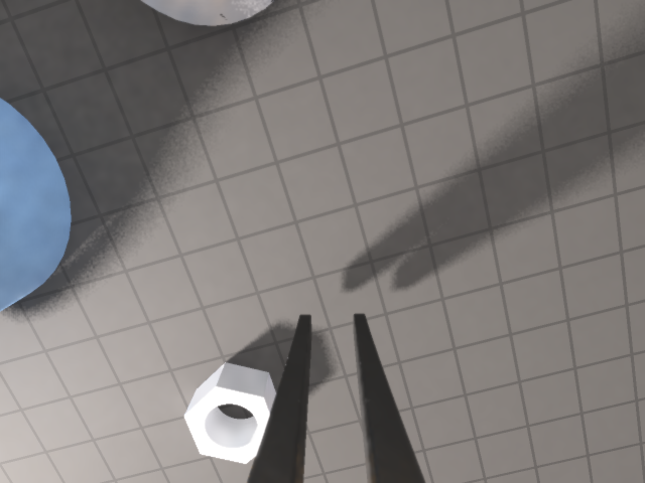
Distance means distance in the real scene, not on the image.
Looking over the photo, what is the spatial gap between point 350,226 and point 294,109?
0.038 m

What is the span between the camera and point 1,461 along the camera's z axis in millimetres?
155

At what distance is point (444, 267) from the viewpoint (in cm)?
13.3

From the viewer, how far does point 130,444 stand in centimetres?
15.2

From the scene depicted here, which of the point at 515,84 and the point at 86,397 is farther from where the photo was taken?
the point at 86,397

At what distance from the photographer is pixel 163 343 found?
0.141m

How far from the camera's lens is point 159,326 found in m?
0.139

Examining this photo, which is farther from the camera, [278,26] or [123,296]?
[123,296]

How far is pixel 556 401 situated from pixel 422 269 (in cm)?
6.9

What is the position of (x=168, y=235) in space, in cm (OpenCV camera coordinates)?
(-4.7, -0.2, 13.0)

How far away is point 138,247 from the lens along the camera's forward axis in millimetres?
131

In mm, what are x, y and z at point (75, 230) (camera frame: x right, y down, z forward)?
(-75, -3, 130)

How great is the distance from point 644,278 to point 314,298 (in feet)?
0.337

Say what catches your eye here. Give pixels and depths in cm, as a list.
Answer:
- nut [224, 428]: 14.3 cm

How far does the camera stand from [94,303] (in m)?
0.137

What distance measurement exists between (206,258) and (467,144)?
8.4 cm

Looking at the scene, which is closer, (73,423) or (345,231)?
(345,231)

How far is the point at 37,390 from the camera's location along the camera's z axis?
0.146 metres
